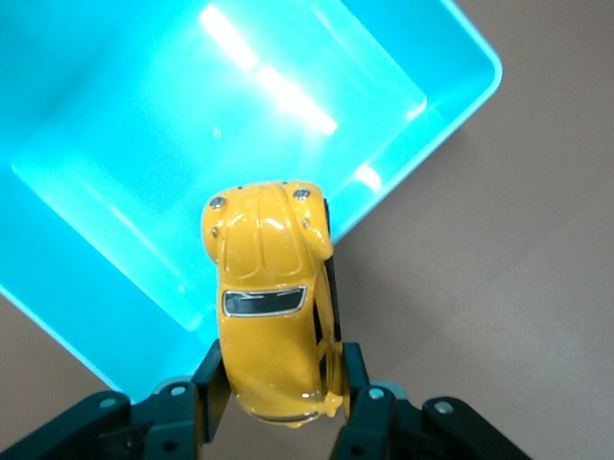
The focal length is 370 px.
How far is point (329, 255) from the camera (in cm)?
13.6
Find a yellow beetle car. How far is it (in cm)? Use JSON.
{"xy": [269, 307], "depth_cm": 12.6}
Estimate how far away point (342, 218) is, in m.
0.252
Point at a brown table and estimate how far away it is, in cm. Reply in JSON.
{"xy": [499, 316], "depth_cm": 34.7}
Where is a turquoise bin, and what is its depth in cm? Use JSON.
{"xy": [77, 316], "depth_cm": 27.4}
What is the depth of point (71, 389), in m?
0.359
